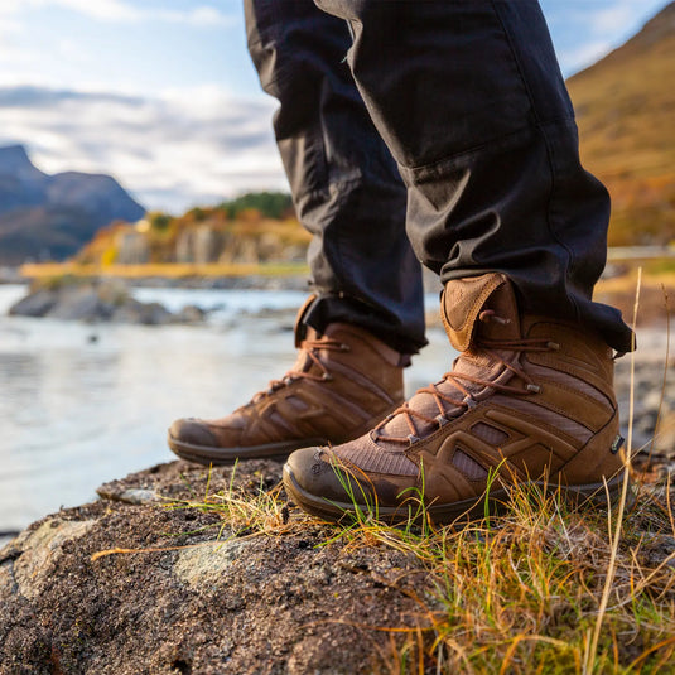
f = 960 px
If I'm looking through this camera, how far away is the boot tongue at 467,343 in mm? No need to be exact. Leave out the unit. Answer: 853
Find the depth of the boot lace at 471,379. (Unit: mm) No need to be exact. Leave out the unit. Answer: 855
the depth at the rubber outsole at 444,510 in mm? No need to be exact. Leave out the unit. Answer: 821
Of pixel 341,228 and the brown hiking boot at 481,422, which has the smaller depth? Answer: brown hiking boot at 481,422
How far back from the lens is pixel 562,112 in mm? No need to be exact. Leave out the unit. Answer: 794
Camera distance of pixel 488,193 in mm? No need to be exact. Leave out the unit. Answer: 812
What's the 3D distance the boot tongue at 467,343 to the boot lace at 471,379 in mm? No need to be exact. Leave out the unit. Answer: 32
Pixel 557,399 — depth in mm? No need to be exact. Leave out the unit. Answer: 842
